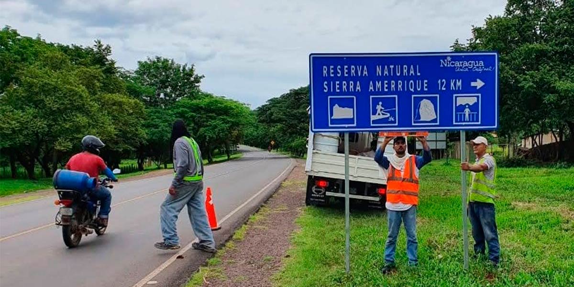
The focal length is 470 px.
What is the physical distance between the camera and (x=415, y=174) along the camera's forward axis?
228 inches

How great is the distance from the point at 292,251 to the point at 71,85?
24527 millimetres

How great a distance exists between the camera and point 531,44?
89.8 feet

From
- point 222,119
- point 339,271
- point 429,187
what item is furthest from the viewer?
point 222,119

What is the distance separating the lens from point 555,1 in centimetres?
2817

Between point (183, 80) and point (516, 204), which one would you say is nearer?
point (516, 204)

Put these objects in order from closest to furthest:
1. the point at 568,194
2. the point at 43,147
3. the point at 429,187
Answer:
the point at 568,194 → the point at 429,187 → the point at 43,147

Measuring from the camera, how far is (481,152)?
5828mm

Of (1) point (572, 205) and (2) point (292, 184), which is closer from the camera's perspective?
(1) point (572, 205)

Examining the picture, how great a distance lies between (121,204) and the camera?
13359mm

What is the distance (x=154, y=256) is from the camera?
7129mm

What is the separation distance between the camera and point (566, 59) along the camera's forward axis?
26297mm

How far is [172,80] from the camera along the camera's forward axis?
5775 cm

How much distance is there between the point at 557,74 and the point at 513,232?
20520 mm

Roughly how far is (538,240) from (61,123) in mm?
25487

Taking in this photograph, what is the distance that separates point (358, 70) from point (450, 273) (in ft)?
8.45

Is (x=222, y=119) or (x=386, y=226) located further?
(x=222, y=119)

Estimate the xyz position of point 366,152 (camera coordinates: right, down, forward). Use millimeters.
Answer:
(2098, 247, 12586)

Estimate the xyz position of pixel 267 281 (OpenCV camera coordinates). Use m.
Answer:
(-0.24, 1.69, 5.82)

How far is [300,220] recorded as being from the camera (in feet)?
33.4

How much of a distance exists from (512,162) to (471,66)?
91.9 feet

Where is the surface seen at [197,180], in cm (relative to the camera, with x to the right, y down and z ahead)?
(-138, 57, 729)

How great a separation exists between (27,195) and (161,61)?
42.5 meters
